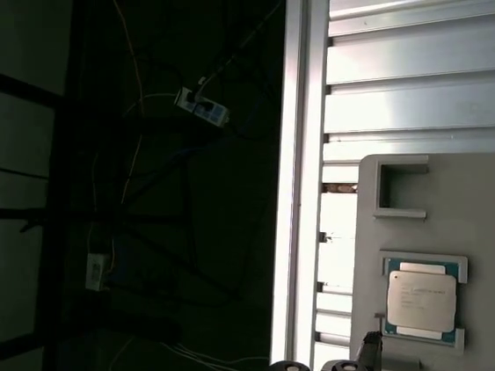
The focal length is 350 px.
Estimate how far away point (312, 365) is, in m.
0.29
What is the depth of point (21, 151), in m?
1.47
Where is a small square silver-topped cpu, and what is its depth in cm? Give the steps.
Location: (420, 298)
Endpoints: (388, 298), (455, 304)
Size in the image = √((455 − 388)² + (304 − 298)²) = 67 px
True size ≈ 4.4 cm
Distance = focal length × true size / size in the image = 350 × 4.4 / 67 = 23.0 cm
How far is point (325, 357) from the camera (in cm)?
28.4
